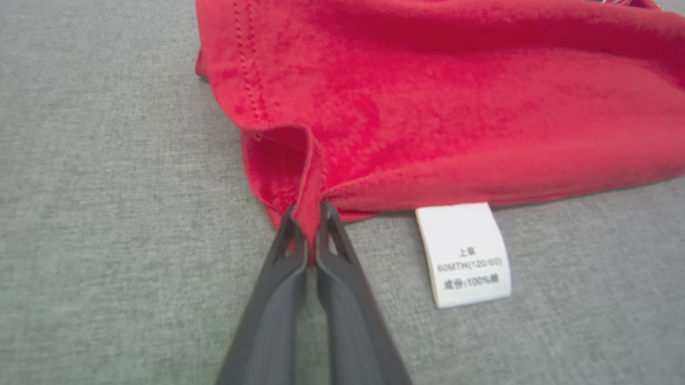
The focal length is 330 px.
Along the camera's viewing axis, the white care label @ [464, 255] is 106 mm out.
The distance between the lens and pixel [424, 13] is 125 mm.
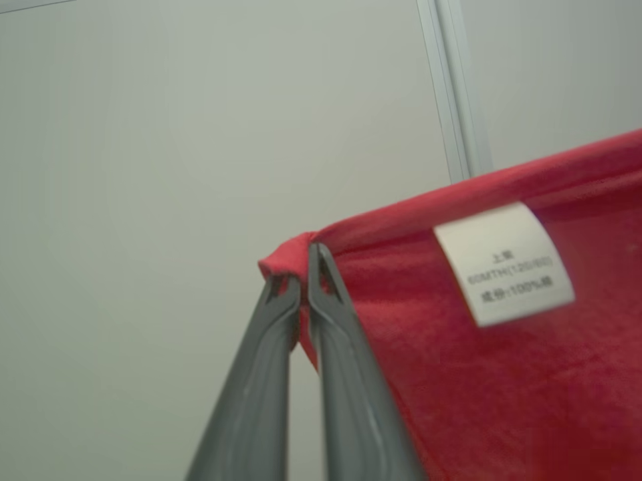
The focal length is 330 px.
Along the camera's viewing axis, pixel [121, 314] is 469 mm out.
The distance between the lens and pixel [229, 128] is 495 mm.
